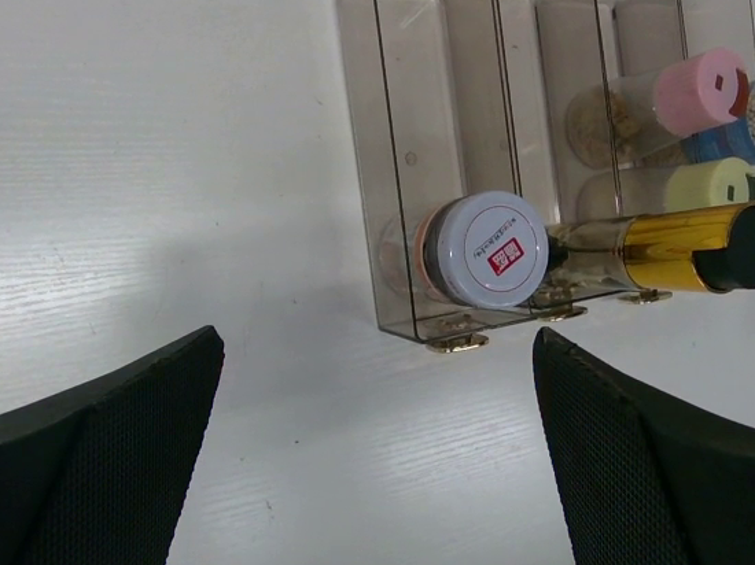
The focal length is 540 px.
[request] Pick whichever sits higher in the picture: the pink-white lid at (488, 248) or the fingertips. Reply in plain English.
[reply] In the picture, the pink-white lid at (488, 248) appears higher than the fingertips.
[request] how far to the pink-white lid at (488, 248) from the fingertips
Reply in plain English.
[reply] approx 13.9cm
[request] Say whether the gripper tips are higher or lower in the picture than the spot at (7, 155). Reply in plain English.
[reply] The gripper tips are lower in the picture.
